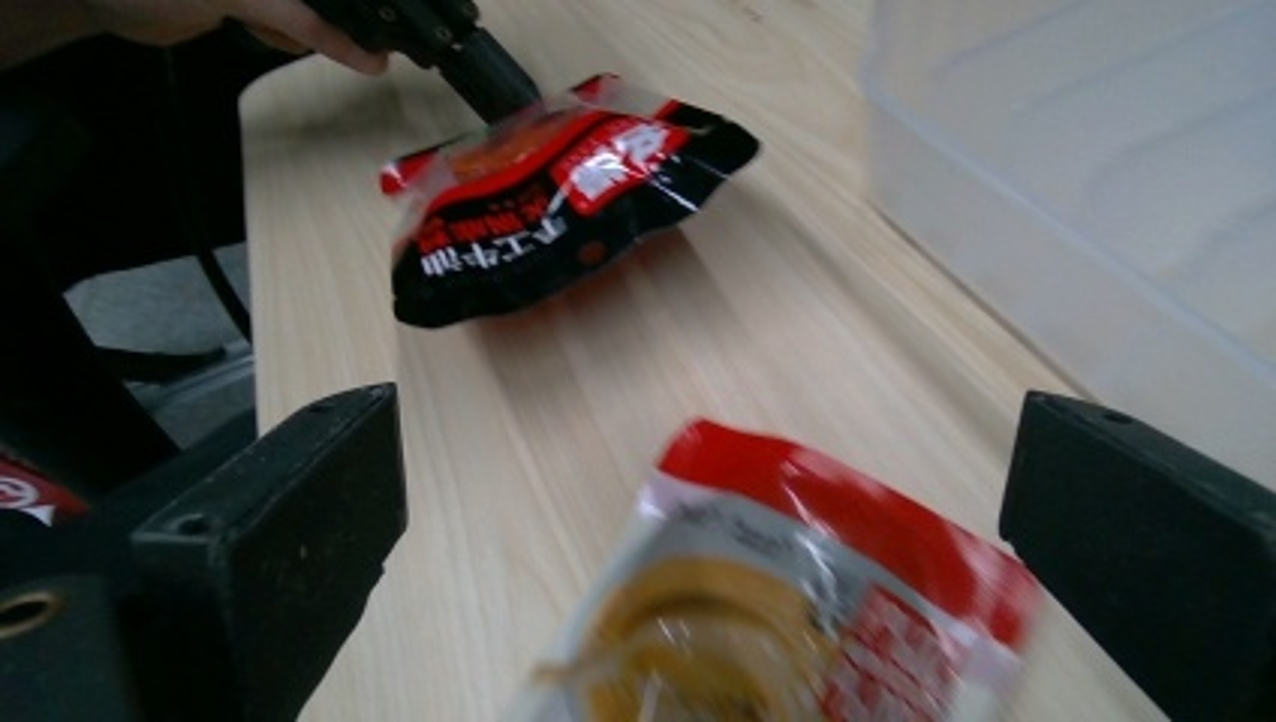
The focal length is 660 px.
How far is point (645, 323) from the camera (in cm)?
22.2
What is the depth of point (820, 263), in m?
0.222
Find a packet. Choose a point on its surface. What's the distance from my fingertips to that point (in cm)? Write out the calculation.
Where the fingertips would meet: at (689, 399), depth ≈ 11.2 cm
Packet: at (534, 197), depth ≈ 22.0 cm
Forward = object depth - fingertip depth = 22.0 - 11.2 = 10.8 cm
Right of the fingertips ≈ -4.3 cm
Down from the fingertips ≈ -6.2 cm
Total distance = √(forward² + right² + down²) = √(10.8² + (-4.3)² + (-6.2)²) = 13.2 cm
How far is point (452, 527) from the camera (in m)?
0.189
